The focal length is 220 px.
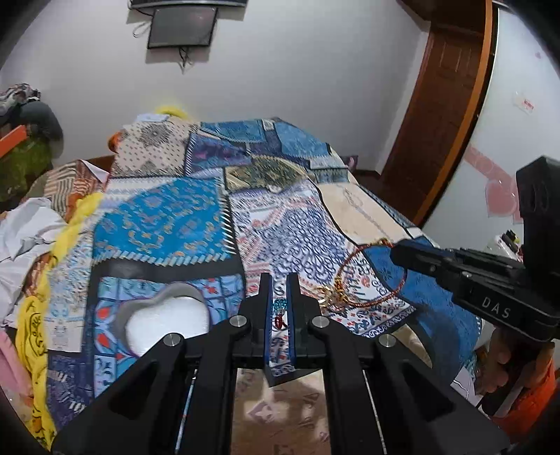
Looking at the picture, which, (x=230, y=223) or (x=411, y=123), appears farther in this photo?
(x=411, y=123)

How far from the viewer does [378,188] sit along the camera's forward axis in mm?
2087

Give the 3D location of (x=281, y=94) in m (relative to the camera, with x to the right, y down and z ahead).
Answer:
(0.008, -0.956, 1.363)

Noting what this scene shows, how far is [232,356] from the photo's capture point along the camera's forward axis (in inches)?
2.59

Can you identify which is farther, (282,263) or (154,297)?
(282,263)

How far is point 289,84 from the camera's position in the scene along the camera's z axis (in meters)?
1.32

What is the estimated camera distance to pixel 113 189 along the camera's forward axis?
0.43 metres

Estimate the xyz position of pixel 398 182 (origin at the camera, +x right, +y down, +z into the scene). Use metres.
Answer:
(1.179, -0.435, 1.905)

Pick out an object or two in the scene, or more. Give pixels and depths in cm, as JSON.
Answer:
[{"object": "brown wooden door", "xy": [441, 105], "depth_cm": 125.2}]

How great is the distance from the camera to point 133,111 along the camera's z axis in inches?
40.42

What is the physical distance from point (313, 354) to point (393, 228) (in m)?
0.38

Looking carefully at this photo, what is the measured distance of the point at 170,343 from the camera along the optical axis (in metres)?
0.06

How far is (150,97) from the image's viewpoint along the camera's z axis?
1.02 m

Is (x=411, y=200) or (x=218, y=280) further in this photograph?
(x=411, y=200)

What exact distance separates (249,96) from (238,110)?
134mm

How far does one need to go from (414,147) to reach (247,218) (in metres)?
1.99

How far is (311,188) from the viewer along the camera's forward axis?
38.1 cm

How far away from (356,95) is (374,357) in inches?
78.10
